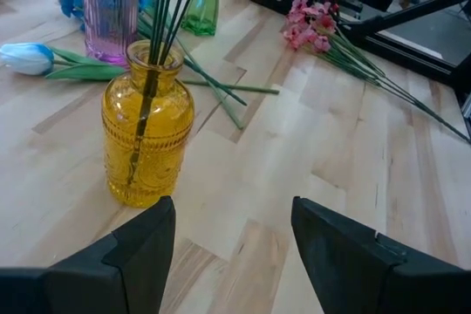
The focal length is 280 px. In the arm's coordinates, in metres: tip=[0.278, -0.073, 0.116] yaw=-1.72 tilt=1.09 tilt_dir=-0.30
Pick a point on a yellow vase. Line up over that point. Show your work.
Yellow vase: pixel (148, 118)
Spot straight below the gripper: (175, 298)
Offset right in the image ≈ -0.042 m
Offset up in the image ≈ 0.083 m
Image right, in the arm's axes = (cos(yaw), sin(yaw)) = (cos(-1.72), sin(-1.72)) = (-0.149, -0.989)
Image up, in the arm's axes = (-sin(yaw), cos(yaw)) = (0.989, -0.149)
Move = offset right * image right + offset up * image up = -0.042 * (-0.149, -0.989) + 0.083 * (0.989, -0.149) = (0.088, 0.029) m
Target = tip + move = (0.278, -0.073) + (0.088, 0.029) = (0.366, -0.044) m
Distance to move = sqrt(0.088^2 + 0.029^2) = 0.093 m
Lined up before moving (within 0.02 m)? 0.093 >= 0.02, so no
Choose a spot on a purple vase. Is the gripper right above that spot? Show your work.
Purple vase: pixel (112, 14)
Spot straight below the gripper: (175, 298)
Offset right in the image ≈ -0.107 m
Offset up in the image ≈ 0.266 m
Image right, in the arm's axes = (cos(yaw), sin(yaw)) = (cos(-1.72), sin(-1.72)) = (-0.149, -0.989)
Image up, in the arm's axes = (-sin(yaw), cos(yaw)) = (0.989, -0.149)
Move = offset right * image right + offset up * image up = -0.107 * (-0.149, -0.989) + 0.266 * (0.989, -0.149) = (0.279, 0.066) m
Target = tip + move = (0.278, -0.073) + (0.279, 0.066) = (0.557, -0.007) m
Distance to move = sqrt(0.279^2 + 0.066^2) = 0.287 m
Lined up (within 0.02 m)? 0.287 >= 0.02, so no
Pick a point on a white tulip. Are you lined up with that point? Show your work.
White tulip: pixel (28, 57)
Spot straight below the gripper: (175, 298)
Offset right in the image ≈ -0.179 m
Offset up in the image ≈ 0.215 m
Image right, in the arm's axes = (cos(yaw), sin(yaw)) = (cos(-1.72), sin(-1.72)) = (-0.149, -0.989)
Image up, in the arm's axes = (-sin(yaw), cos(yaw)) = (0.989, -0.149)
Move = offset right * image right + offset up * image up = -0.179 * (-0.149, -0.989) + 0.215 * (0.989, -0.149) = (0.239, 0.145) m
Target = tip + move = (0.278, -0.073) + (0.239, 0.145) = (0.517, 0.072) m
Distance to move = sqrt(0.239^2 + 0.145^2) = 0.280 m
Lined up (within 0.02 m)? 0.280 >= 0.02, so no
